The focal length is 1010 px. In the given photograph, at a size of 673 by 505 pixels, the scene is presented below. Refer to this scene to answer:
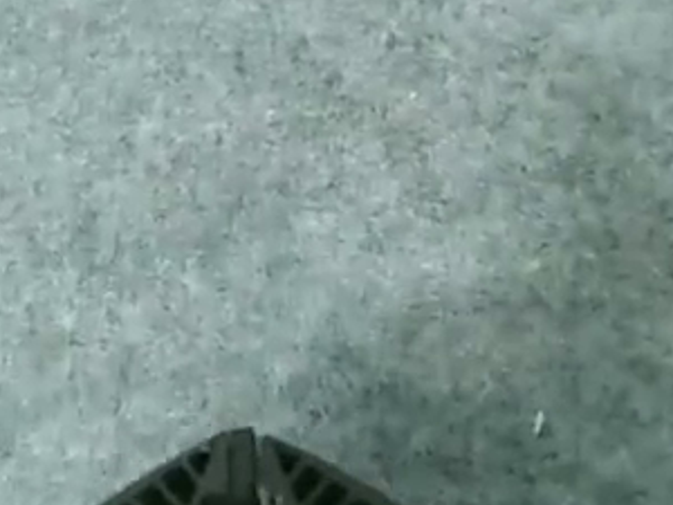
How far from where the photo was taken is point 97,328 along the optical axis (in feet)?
0.603

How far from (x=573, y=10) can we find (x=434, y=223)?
54 mm

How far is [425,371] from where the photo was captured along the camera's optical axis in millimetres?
175

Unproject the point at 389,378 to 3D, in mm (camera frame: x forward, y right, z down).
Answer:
(175, 9, 22)

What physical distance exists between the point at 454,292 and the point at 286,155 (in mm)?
43

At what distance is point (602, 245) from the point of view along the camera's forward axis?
18.1 cm

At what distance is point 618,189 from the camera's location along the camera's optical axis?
0.186m

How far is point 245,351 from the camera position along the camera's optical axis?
0.179 metres

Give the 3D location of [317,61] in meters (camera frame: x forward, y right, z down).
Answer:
(0.203, -0.004, -0.038)

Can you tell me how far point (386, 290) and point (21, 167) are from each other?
0.254 ft

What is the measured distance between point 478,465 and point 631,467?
24 mm

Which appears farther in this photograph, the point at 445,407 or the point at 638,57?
the point at 638,57

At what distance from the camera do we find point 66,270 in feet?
0.621

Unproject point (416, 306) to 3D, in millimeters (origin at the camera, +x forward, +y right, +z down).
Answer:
(180, 14, 10)

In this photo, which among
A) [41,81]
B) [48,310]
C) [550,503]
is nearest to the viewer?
[550,503]

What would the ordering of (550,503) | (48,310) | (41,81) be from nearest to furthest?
(550,503) → (48,310) → (41,81)

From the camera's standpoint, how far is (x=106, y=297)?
0.186m

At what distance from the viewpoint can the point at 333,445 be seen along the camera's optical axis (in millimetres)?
171

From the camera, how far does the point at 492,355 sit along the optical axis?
17.5cm

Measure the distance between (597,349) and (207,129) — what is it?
85 millimetres

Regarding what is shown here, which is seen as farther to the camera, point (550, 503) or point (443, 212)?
point (443, 212)

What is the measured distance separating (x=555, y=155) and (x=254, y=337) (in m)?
0.065

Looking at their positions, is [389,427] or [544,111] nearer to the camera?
[389,427]
